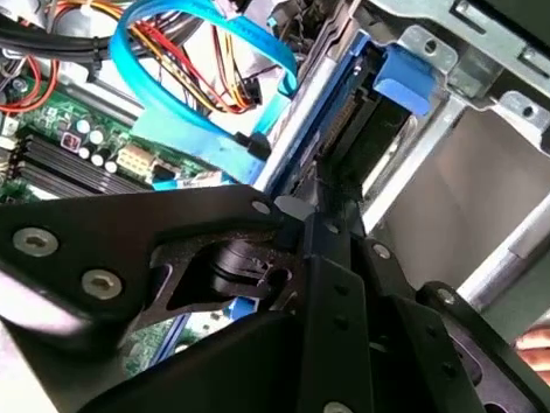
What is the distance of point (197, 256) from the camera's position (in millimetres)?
109

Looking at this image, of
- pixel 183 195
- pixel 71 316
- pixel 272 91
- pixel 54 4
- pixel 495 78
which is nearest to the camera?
pixel 71 316

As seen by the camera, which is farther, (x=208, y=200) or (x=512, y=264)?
(x=512, y=264)

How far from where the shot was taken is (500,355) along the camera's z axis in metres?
0.103

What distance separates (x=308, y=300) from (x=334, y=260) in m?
0.025

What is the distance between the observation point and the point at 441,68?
0.132m

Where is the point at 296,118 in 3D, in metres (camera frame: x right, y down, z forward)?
(0.007, -0.029, 0.155)

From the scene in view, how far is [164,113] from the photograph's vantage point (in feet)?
0.404

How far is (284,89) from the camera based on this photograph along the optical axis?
7.96 inches

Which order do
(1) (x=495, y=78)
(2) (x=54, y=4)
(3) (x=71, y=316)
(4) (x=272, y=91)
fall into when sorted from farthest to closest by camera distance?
1. (4) (x=272, y=91)
2. (2) (x=54, y=4)
3. (1) (x=495, y=78)
4. (3) (x=71, y=316)

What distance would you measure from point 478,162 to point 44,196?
28.6cm

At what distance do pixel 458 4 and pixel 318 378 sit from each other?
0.323 ft

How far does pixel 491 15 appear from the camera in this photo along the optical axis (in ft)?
0.379

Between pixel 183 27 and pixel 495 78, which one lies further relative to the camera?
pixel 183 27

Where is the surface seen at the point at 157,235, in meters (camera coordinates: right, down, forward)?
(-0.022, 0.005, 0.088)

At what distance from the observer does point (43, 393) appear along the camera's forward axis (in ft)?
0.206

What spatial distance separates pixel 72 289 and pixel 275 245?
0.054 m

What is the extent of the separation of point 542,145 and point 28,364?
144 mm

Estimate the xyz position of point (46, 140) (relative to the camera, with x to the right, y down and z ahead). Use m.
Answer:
(-0.148, -0.043, 0.309)

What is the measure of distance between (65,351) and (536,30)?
0.124 metres

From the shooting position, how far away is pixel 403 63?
13.0 cm

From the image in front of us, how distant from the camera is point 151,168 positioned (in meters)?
0.313

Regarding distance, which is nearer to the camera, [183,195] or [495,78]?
[183,195]
